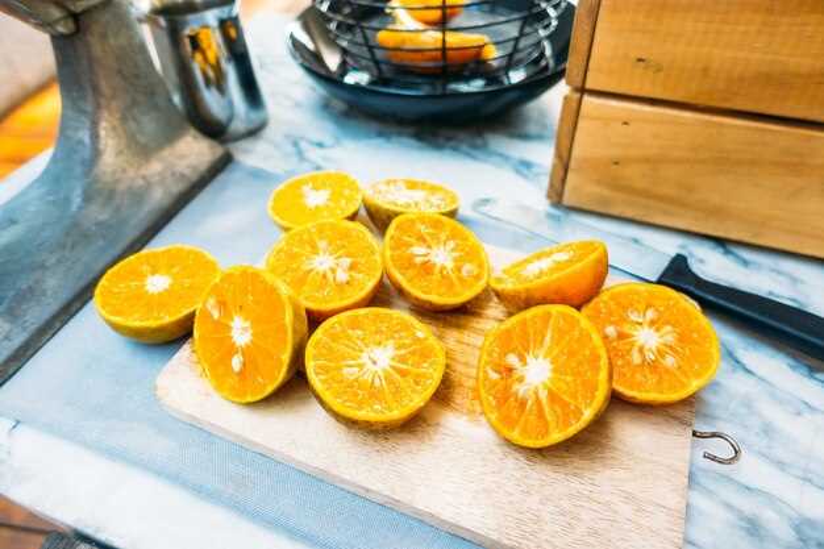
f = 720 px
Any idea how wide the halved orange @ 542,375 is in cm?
about 6.5 centimeters
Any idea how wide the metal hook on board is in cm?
about 1.4 centimeters
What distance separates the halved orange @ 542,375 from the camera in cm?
about 31.8 centimeters
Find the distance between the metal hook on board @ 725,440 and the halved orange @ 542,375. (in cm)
about 9.4 centimeters
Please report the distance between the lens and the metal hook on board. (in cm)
about 33.3 centimeters
